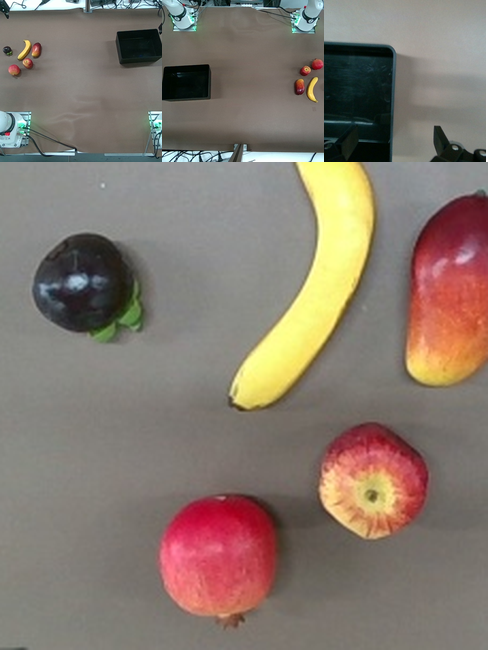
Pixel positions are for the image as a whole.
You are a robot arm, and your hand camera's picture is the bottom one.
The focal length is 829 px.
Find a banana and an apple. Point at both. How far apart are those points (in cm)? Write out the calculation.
Banana: pixel (318, 259), depth ≈ 51.4 cm
Apple: pixel (373, 478), depth ≈ 51.1 cm
Offset in the image plane ≈ 14.0 cm
Depth offset = 51.4 - 51.1 = 0.3 cm
Distance = √(offset in the image plane² + depth offset²) = √(14.0² + 0.3²) = 14.0 cm
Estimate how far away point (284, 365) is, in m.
0.526
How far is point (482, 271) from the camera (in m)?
0.488
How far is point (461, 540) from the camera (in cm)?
57.9
